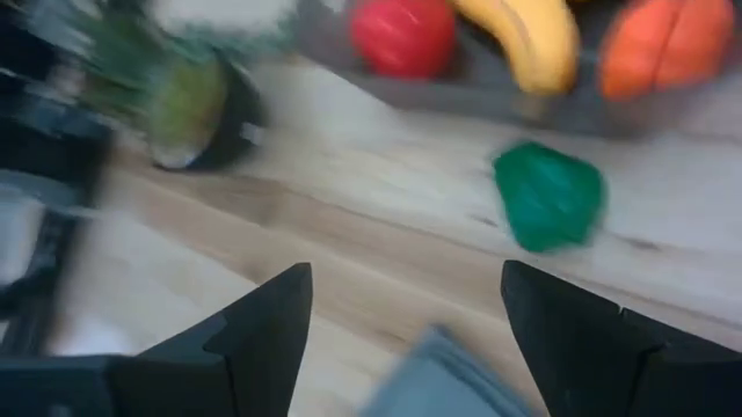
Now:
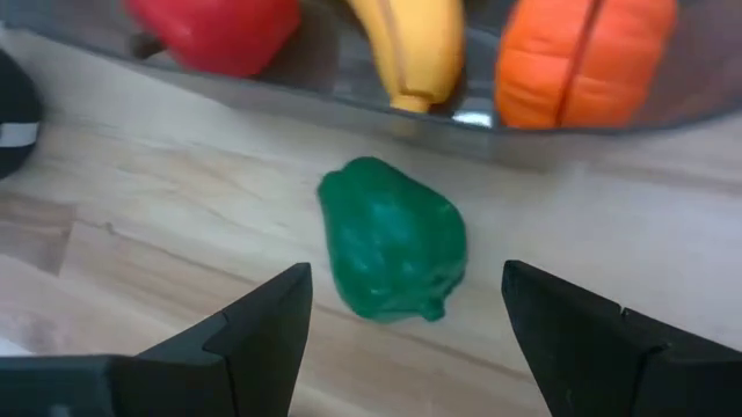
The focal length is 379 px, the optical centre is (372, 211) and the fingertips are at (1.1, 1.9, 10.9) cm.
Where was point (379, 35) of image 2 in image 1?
[515, 45]
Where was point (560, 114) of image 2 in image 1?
[654, 85]
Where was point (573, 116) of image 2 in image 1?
[662, 88]
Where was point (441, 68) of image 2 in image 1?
[561, 70]
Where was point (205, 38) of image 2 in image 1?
[404, 58]
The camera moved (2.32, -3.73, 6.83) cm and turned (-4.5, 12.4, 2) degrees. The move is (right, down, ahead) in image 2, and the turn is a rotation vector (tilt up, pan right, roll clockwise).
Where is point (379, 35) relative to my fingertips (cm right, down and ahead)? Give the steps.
In image 1: (515, 45)
Lens distortion: small
Without the rotation = (515, 45) rotated by (4.5, -12.4, -2) degrees = (424, 15)
Disparity in x = 424 - 379 = 45 px
Pixels from centre = 424 - 372 = 52 px
Depth = (focal length × move right - pixels from centre × move ahead) / disparity = (379 × 2.32 - 52 × 6.83) / 45 = (879.28 - 355.16) / 45 = 524.12 / 45 = 11.6 cm
Right of the camera = (x - centre x) × depth / focal length = (379 - 372) × 11.6 / 379 = 0.2 cm
Down from the camera = (y - centre y) × depth / focal length = (35 - 211) × 11.6 / 379 = -5.4 cm
From the fingertips = (right, down, depth) - fingertips = (0.2, -5.4, 11.6) - (1.1, 1.9, 10.9) = (-0.9, -7.3, 0.7) cm
If I closed now, would that point be between the fingertips? no
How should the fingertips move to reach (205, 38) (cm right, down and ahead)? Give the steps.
In image 1: (404, 58)
Lens distortion: small
Without the rotation = (404, 58) rotated by (4.5, -12.4, -2) degrees = (315, 21)
Disparity in x = 315 - 205 = 110 px
Pixels from centre = 315 - 372 = -57 px
Depth = (focal length × move right - pixels from centre × move ahead) / disparity = (379 × 2.32 - (-57) × 6.83) / 110 = (879.28 - (-389.31)) / 110 = 1268.59 / 110 = 11.5 cm
Right of the camera = (x - centre x) × depth / focal length = (205 - 372) × 11.5 / 379 = -5.1 cm
Down from the camera = (y - centre y) × depth / focal length = (38 - 211) × 11.5 / 379 = -5.2 cm
From the fingertips = (right, down, depth) - fingertips = (-5.1, -5.2, 11.5) - (1.1, 1.9, 10.9) = (-6.2, -7.1, 0.6) cm
If I closed now, would that point be between the fingertips? no
